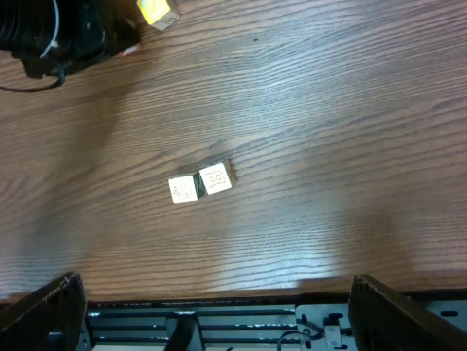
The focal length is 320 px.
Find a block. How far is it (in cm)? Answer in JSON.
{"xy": [216, 175], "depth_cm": 35.6}
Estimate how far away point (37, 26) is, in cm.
23.4
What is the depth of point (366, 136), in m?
0.335
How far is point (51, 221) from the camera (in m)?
0.471
